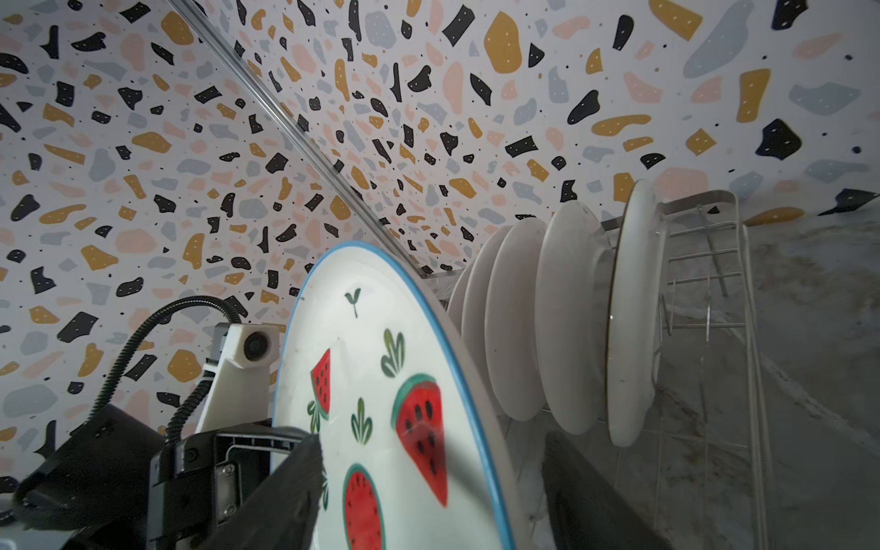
Which way must you shift to be aligned with the blue-rimmed plate near (380,384): left or right?

left

how far ahead along the gripper direction is the blue-rimmed plate near (380,384)
Answer in centimeters.

3.5cm

